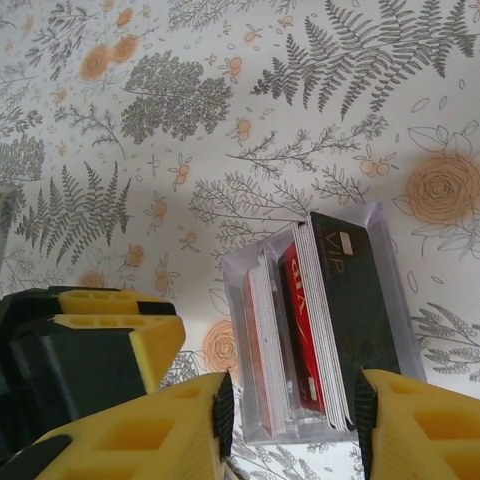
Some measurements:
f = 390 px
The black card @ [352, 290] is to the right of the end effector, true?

Yes.

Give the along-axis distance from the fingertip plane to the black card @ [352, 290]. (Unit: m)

0.081m.

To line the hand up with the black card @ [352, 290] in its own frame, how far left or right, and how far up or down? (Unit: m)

Right by 0.028m / down by 0.024m.

